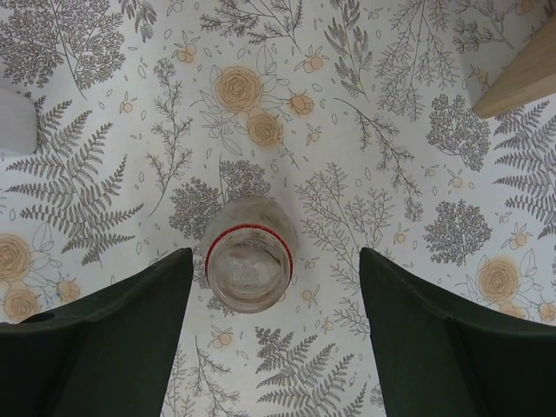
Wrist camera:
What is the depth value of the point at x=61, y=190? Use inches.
11.0
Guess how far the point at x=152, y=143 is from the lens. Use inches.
11.2
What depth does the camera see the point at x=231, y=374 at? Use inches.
11.5
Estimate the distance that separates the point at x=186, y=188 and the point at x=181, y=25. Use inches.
5.4
